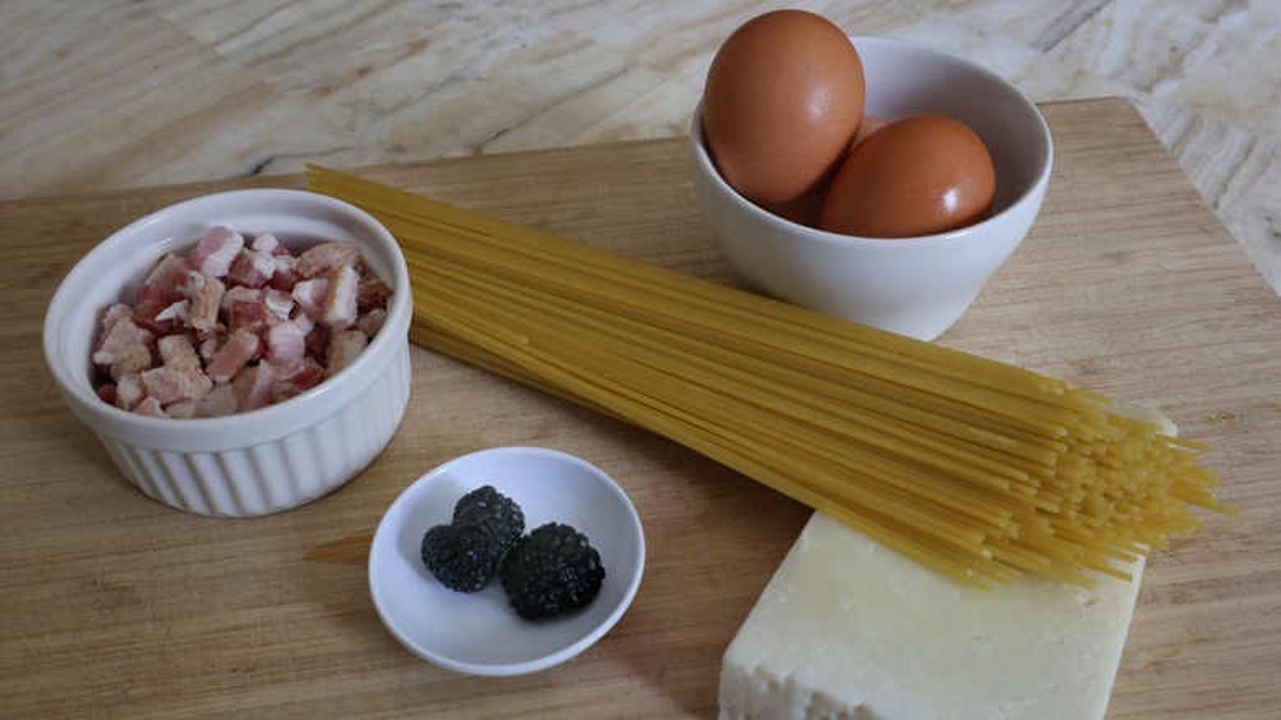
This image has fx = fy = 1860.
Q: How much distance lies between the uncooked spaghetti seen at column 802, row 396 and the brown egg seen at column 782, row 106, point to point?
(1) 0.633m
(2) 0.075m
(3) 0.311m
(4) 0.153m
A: (2)
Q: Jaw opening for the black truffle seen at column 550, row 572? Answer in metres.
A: 0.024m.
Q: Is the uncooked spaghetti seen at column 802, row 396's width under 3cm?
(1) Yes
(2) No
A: (2)
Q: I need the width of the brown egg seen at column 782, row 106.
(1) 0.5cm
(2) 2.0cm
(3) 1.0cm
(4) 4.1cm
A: (4)
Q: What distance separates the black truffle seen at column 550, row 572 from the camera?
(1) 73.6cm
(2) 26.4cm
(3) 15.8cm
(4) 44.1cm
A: (4)
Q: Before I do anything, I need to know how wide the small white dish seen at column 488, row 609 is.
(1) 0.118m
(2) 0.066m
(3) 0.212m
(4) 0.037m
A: (2)
